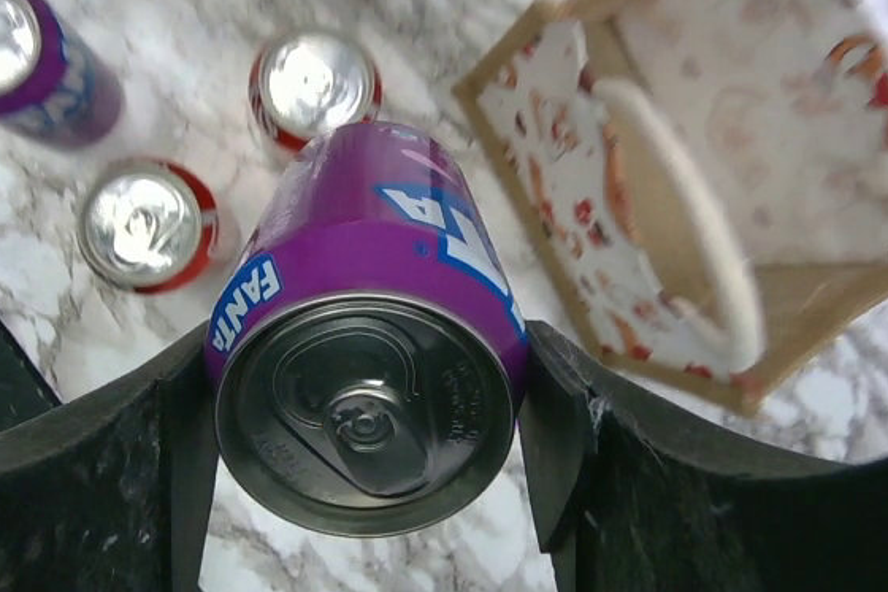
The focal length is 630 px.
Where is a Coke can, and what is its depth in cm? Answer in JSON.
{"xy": [313, 80], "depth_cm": 29.2}
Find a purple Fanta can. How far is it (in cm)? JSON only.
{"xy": [365, 345], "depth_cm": 11.1}
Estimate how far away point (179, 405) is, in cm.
10.4
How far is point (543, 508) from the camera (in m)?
0.117
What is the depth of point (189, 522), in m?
0.109
